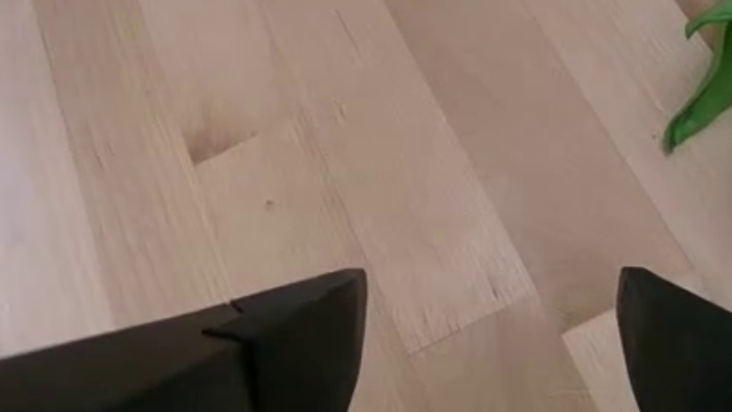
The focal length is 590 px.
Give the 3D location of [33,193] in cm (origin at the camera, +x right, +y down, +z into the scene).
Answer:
(-12.9, -0.5, 24.7)

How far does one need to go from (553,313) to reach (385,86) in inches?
4.01

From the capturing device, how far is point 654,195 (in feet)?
0.61

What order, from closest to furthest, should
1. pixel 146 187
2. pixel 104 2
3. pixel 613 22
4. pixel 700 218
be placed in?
pixel 700 218 < pixel 613 22 < pixel 146 187 < pixel 104 2

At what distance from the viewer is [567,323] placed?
7.17 inches

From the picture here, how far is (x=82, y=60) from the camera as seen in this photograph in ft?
0.85

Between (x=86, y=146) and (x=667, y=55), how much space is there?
224mm

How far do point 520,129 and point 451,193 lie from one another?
0.03 m

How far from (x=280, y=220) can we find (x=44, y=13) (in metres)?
0.15

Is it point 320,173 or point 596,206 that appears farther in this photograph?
point 320,173

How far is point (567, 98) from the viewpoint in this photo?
0.20 meters

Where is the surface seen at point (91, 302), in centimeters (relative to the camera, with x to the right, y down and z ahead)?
(-9.8, 3.5, 22.7)

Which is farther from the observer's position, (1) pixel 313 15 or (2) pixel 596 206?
(1) pixel 313 15

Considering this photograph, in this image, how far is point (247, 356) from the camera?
0.238 feet

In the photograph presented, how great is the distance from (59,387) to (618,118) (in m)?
0.19

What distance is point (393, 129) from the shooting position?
216 mm

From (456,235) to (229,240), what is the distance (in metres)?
0.08

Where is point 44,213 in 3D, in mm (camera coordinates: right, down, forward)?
(-123, 3, 243)

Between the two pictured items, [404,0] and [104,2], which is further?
[104,2]

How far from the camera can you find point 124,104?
0.816ft

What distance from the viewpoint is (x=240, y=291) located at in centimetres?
21.3

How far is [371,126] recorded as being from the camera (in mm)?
219

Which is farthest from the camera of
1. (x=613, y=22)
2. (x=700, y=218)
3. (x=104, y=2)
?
(x=104, y=2)
